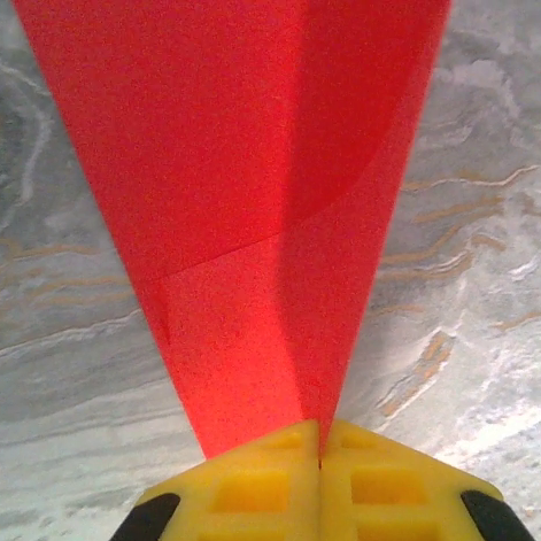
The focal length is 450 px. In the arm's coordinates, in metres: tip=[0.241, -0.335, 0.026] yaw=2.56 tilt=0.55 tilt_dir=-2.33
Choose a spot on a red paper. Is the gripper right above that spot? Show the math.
Red paper: at (241, 129)
Going straight down, the gripper lands at: (312, 434)
Gap right in the image ≈ -0.016 m
Gap up in the image ≈ 0.070 m
Image right, in the arm's axes = (cos(yaw), sin(yaw)) = (cos(2.56), sin(2.56)) = (-0.836, 0.549)
Image up, in the arm's axes = (-sin(yaw), cos(yaw)) = (-0.549, -0.836)
Move = gap right × image right + gap up × image up = -0.016 × (-0.836, 0.549) + 0.070 × (-0.549, -0.836) = (-0.025, -0.067) m
New position = tip + move = (0.241, -0.335) + (-0.025, -0.067) = (0.216, -0.402) m
Length of the move = √((-0.025)² + (-0.067)²) = 0.072 m
Lined up (within 0.02 m)? 0.072 ≥ 0.02, so no
